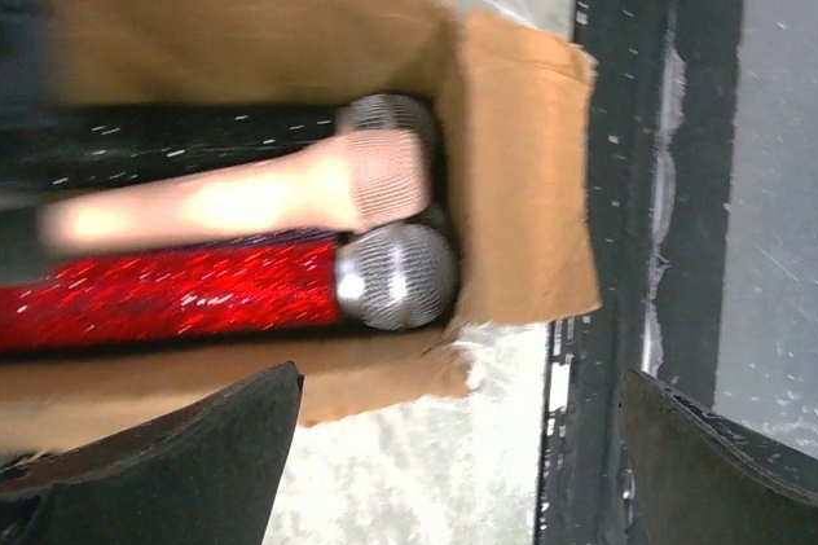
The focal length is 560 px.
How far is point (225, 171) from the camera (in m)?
0.265
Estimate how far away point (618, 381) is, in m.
0.372
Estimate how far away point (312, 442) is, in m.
0.341
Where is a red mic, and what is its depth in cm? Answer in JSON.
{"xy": [190, 291], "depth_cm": 24.9}
